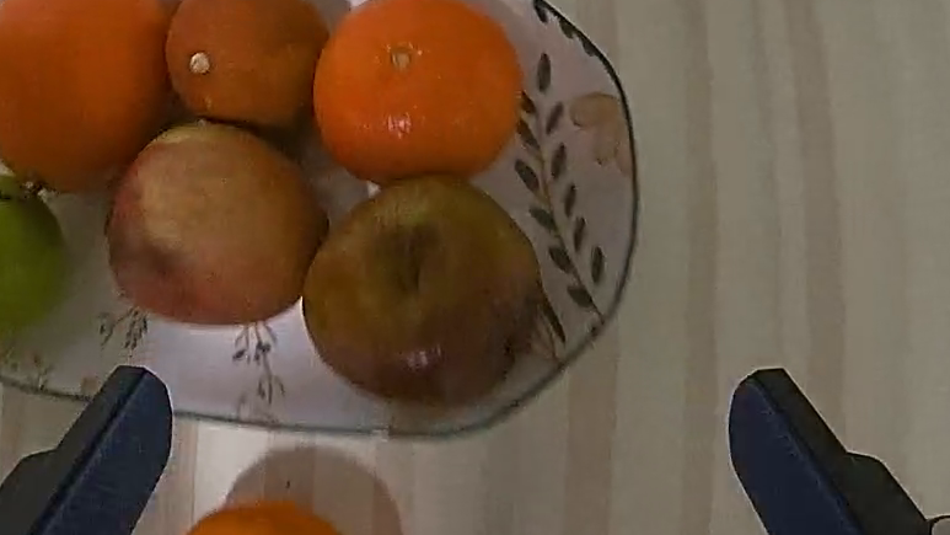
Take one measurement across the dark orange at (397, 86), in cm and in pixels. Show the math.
Real size ~ 6.2 cm
Endpoints: (314, 93), (520, 76)
Size in the image = sqrt((520 - 314)**2 + (93 - 76)**2) = 207 px
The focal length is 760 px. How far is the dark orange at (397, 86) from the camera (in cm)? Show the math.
Distance = focal length * real size / size in the image = 760 * 6.2 / 207 = 22.8 cm
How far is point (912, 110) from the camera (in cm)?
25.1
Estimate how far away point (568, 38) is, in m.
0.247
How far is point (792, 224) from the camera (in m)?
0.247
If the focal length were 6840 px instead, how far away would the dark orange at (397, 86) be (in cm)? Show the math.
Distance = focal length * real size / size in the image = 6840 * 6.2 / 207 = 204.9 cm
